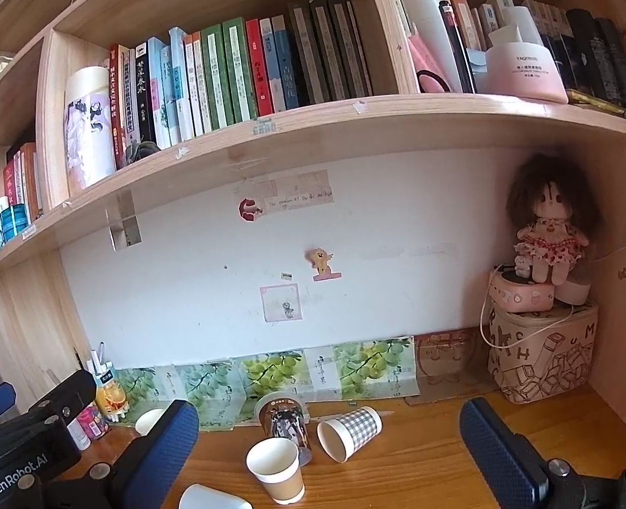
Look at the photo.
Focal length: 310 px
Input: Find the distance between the dark printed cup located at (284, 422) and the spot at (565, 355). In millimeters, please. No need to be exact. Reply in plain English.
Output: Between the dark printed cup located at (284, 422) and the spot at (565, 355), the distance is 495 mm.
Input: What's the 3D distance the spot at (235, 301) to the spot at (165, 307) (millimeters)? No need to be exact. Reply in plain English.
Output: In the real scene, the spot at (235, 301) and the spot at (165, 307) are separated by 167 mm, point to point.
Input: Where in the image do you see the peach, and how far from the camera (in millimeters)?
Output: I can't see the peach here.
Input: I need to know if the doll is closer than 960 mm to the camera. Reply YES or NO.
Output: YES.
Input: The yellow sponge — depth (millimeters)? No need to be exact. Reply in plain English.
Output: No yellow sponge in view, so I can't say.
Input: The checked paper cup further away than the spot at (510, 94)? Reply YES or NO.
Output: YES.
